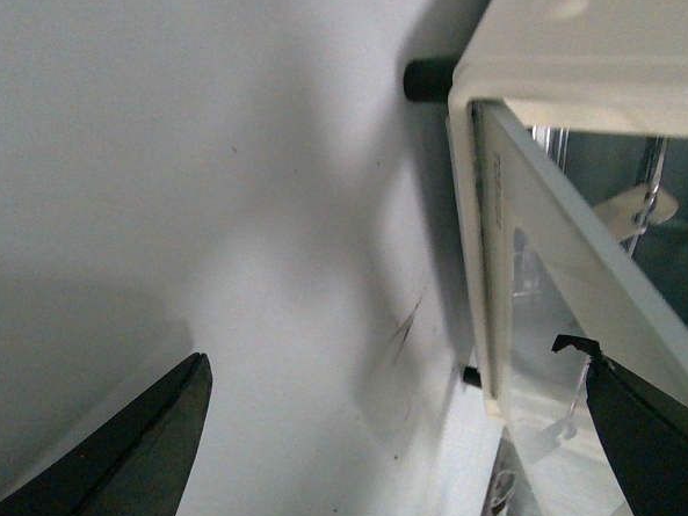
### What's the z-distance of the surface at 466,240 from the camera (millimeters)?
About 216 millimetres

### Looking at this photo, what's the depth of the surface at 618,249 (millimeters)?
About 122 millimetres

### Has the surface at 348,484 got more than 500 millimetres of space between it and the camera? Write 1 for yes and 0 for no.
0

